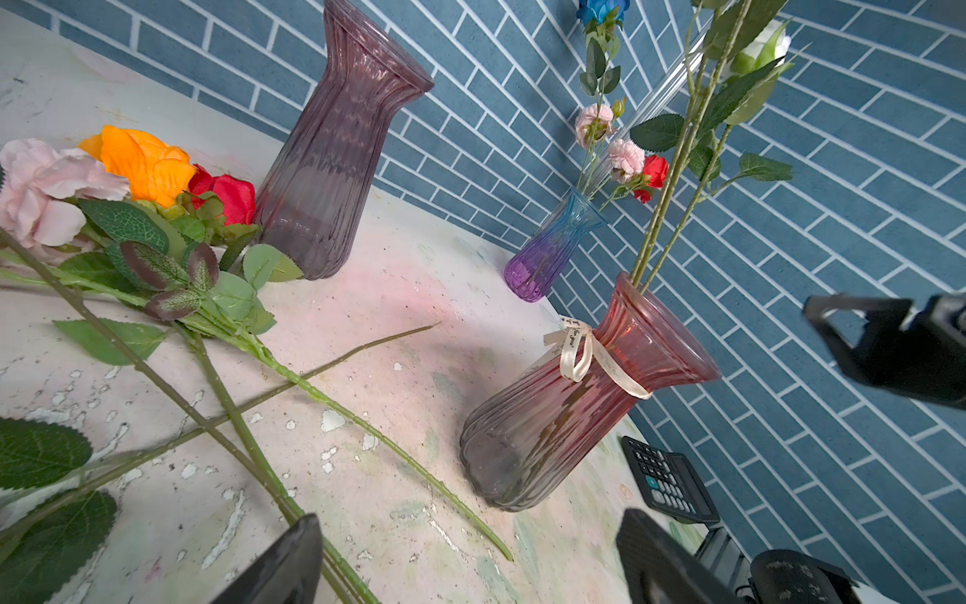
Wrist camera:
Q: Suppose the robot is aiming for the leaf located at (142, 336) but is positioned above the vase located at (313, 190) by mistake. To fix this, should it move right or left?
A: left
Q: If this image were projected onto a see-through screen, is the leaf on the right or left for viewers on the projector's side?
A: left
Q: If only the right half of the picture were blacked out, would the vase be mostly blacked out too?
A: no
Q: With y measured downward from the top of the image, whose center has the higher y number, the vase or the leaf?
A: the leaf
